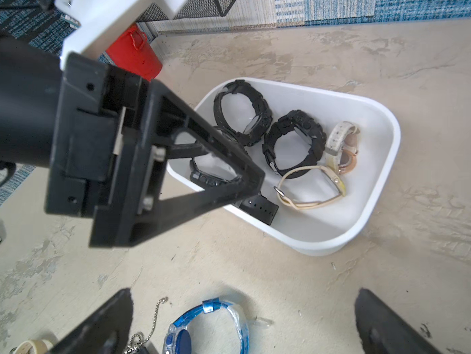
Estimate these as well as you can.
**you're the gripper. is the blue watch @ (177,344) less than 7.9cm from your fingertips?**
no

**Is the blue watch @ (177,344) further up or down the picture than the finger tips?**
down

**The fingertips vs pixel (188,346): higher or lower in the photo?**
higher

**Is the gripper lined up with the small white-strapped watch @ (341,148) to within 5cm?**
no

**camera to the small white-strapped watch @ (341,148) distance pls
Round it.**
approx. 24cm

